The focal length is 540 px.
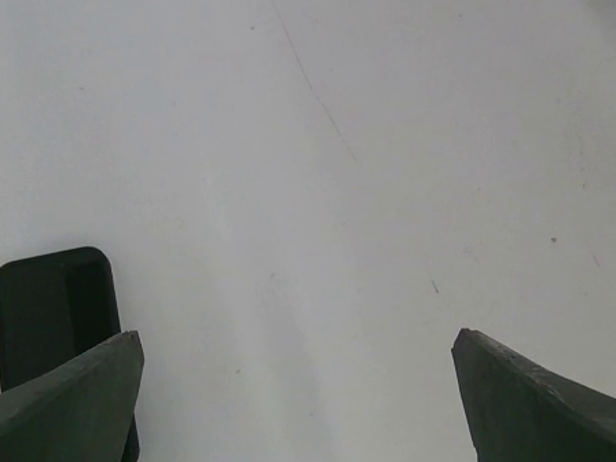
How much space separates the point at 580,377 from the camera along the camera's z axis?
36.4cm

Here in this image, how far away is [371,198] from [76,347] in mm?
230

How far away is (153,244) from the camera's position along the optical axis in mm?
373

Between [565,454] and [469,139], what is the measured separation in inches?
14.96

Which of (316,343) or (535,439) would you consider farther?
(316,343)

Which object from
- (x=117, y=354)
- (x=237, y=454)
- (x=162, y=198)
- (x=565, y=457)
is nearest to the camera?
(x=565, y=457)

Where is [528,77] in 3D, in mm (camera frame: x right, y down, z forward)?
(189, -130, 465)

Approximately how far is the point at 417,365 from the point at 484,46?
28.9cm

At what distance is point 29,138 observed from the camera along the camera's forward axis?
15.70 inches

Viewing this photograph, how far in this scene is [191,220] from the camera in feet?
1.256

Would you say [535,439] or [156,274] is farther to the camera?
[156,274]

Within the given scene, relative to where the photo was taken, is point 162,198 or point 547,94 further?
point 547,94

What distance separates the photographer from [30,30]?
43.8 centimetres

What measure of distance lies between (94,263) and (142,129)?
0.114 metres

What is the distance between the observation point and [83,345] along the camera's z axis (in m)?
0.331

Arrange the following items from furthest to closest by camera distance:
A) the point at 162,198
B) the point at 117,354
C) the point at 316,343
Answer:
the point at 162,198, the point at 316,343, the point at 117,354

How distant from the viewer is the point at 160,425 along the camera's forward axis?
326 mm

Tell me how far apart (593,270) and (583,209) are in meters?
0.050

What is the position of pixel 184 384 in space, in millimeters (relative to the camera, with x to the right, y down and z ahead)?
(-80, 100, 337)

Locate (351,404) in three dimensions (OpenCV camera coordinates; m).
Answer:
(0.029, 0.115, 0.342)

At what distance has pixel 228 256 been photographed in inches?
14.76

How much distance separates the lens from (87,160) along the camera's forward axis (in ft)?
1.296

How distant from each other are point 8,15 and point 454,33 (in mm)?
374
